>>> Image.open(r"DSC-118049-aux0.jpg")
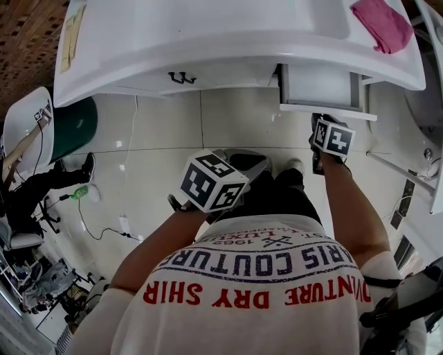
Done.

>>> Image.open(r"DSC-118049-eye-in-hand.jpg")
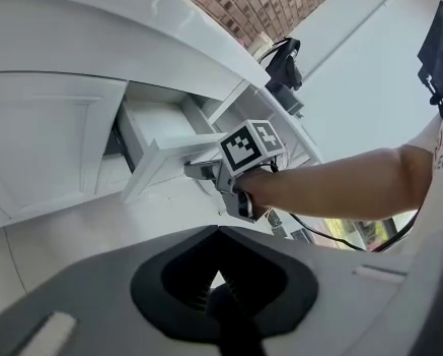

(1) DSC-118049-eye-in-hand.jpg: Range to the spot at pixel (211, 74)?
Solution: Roughly 29.9 centimeters.
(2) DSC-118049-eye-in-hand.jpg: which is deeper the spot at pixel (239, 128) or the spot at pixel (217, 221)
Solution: I'd go with the spot at pixel (217, 221).
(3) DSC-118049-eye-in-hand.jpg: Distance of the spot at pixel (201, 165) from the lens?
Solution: It's about 29.3 centimeters away.
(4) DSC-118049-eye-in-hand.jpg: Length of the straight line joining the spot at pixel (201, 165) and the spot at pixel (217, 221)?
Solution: Estimated: 83.0 centimeters.
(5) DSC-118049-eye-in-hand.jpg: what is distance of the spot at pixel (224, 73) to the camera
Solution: Looks like 32.0 centimeters.
